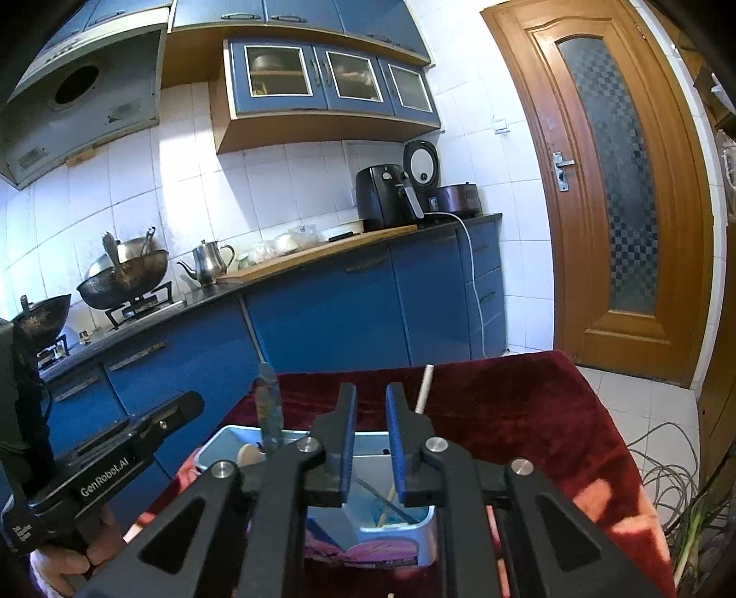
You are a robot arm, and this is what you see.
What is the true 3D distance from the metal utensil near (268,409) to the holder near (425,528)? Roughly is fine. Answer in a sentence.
The distance of the metal utensil near (268,409) from the holder near (425,528) is about 143 mm.
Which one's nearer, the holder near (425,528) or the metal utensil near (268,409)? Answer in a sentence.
In the depth comparison of the holder near (425,528) and the metal utensil near (268,409), the closer one is the holder.
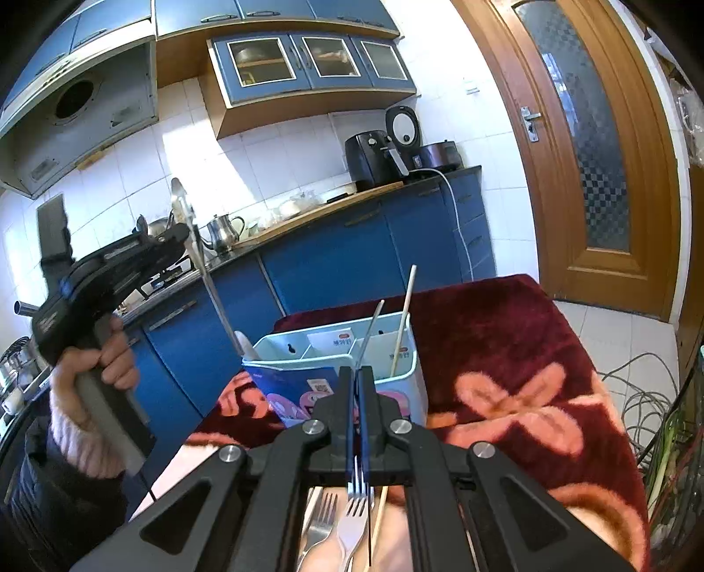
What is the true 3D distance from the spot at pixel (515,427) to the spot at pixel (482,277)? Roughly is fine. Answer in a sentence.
The distance of the spot at pixel (515,427) from the spot at pixel (482,277) is about 1338 mm.
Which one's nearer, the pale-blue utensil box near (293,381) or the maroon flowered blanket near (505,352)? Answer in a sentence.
In the depth comparison of the pale-blue utensil box near (293,381) and the maroon flowered blanket near (505,352), the closer one is the pale-blue utensil box.
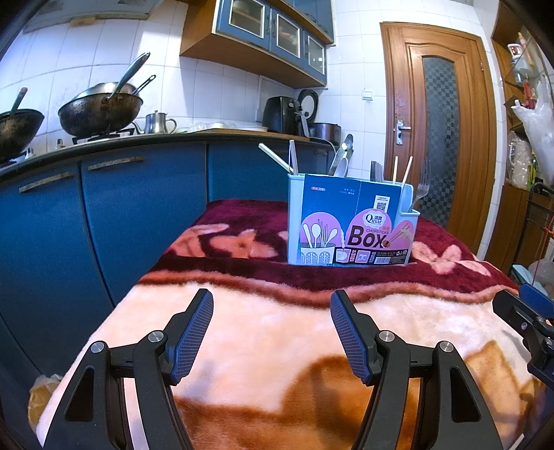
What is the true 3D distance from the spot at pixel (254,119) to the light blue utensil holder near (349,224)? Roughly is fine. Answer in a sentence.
The distance of the spot at pixel (254,119) from the light blue utensil holder near (349,224) is about 1372 mm.
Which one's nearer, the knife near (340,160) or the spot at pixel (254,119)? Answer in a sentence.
In the depth comparison of the knife near (340,160) and the spot at pixel (254,119), the closer one is the knife near (340,160).
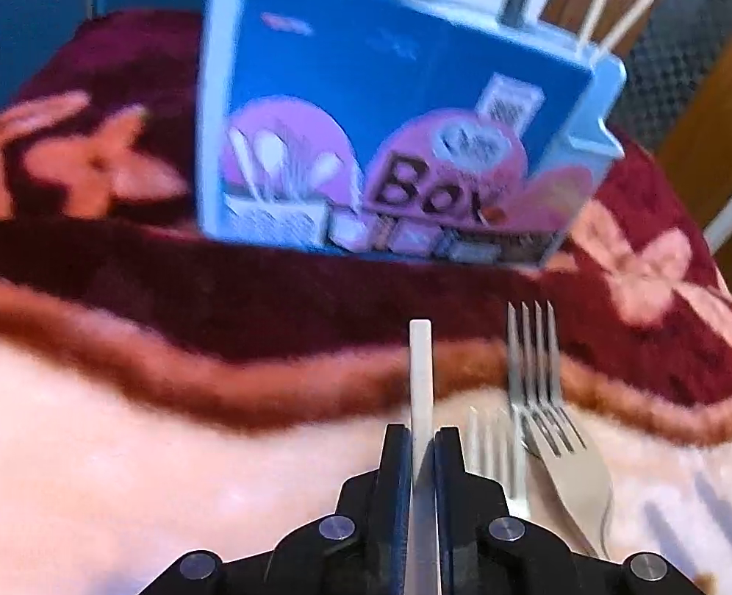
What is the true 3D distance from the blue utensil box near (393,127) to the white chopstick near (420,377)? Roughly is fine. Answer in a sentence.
The distance of the blue utensil box near (393,127) from the white chopstick near (420,377) is about 86 mm.
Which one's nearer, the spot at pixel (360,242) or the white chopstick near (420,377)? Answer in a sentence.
In the depth comparison of the spot at pixel (360,242) and the white chopstick near (420,377), the closer one is the white chopstick near (420,377).
